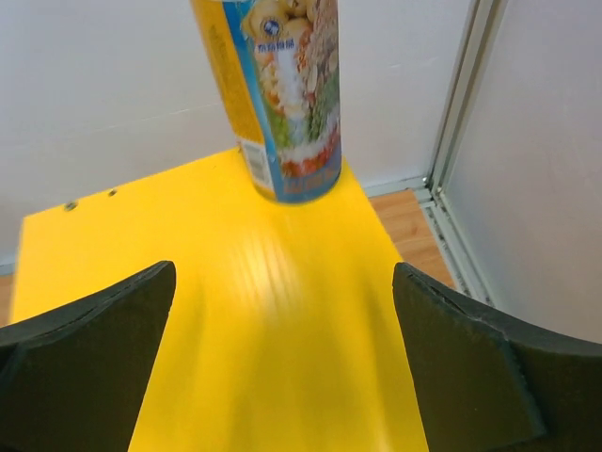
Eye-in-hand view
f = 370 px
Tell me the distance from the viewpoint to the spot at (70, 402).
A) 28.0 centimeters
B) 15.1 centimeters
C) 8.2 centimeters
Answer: C
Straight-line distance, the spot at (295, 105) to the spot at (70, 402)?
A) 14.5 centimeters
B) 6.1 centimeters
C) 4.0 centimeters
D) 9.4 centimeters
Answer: A
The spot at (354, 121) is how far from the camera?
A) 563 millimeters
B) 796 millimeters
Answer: A
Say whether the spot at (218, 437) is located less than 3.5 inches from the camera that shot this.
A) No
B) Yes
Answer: A
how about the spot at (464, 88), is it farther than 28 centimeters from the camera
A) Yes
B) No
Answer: A
